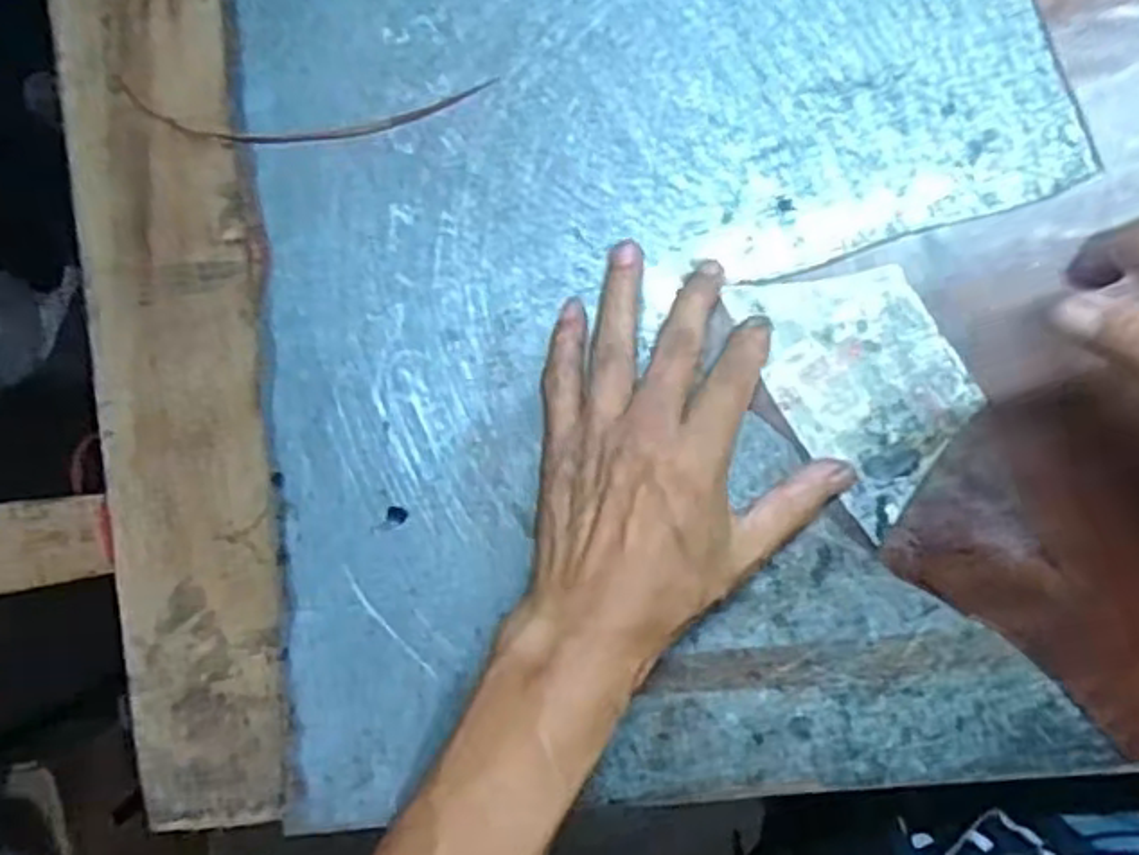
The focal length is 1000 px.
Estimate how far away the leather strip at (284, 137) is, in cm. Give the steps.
Opposite edges: (116, 83), (494, 83)
Actual span ≈ 17.5 cm
Span in the image = 494 - 116 = 378 px
Depth = focal length × actual span / span in the image = 1000 × 17.5 / 378 = 46.3 cm
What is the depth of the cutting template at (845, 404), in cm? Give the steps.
Opposite edges: (725, 288), (887, 534)
Actual span ≈ 12.4 cm
Span in the image = √((887 - 725)² + (534 - 288)²) = 295 px
Depth = focal length × actual span / span in the image = 1000 × 12.4 / 295 = 42.0 cm
